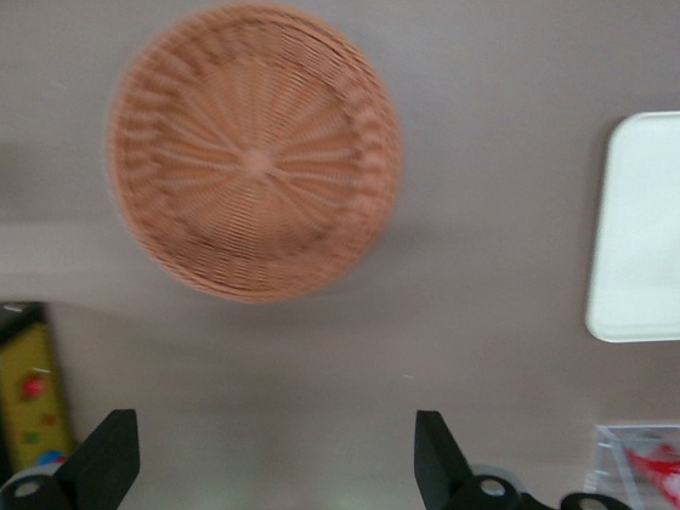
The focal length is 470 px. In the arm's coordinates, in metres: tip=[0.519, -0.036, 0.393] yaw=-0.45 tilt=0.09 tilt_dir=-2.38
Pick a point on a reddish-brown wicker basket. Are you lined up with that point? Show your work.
Reddish-brown wicker basket: at (256, 142)
Where the gripper would land: (313, 229)
Gap right in the picture: about -0.060 m
Gap up in the picture: about 0.096 m
Picture right, in the arm's axes = (cos(yaw), sin(yaw)) = (cos(-0.45), sin(-0.45)) = (0.900, -0.435)
Picture up, in the arm's axes = (-sin(yaw), cos(yaw)) = (0.435, 0.900)
Move = gap right * picture right + gap up * picture up = -0.060 * (0.900, -0.435) + 0.096 * (0.435, 0.900) = (-0.012, 0.113) m
Target = tip + move = (0.519, -0.036) + (-0.012, 0.113) = (0.507, 0.077) m
Distance to move = sqrt((-0.012)^2 + 0.113^2) = 0.114 m
Lined up (within 0.02 m)? 0.114 >= 0.02, so no
